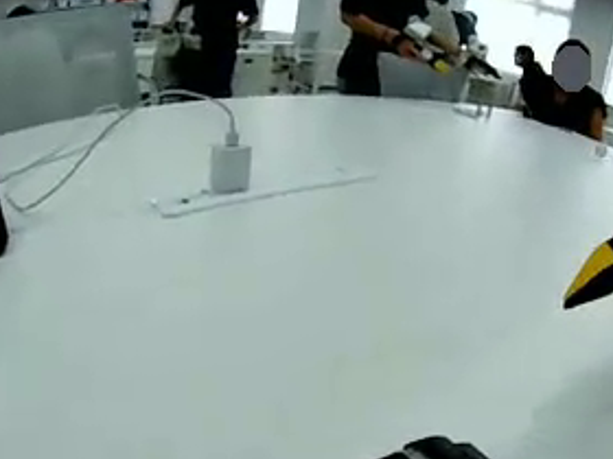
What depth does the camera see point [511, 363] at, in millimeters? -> About 299 millimeters from the camera.
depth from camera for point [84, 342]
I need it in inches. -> 11.0 inches or so.
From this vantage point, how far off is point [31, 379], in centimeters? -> Maybe 24.3 centimeters.
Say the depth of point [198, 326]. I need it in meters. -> 0.306 meters or so.
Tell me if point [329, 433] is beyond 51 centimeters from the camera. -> No
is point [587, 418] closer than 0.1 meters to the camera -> No
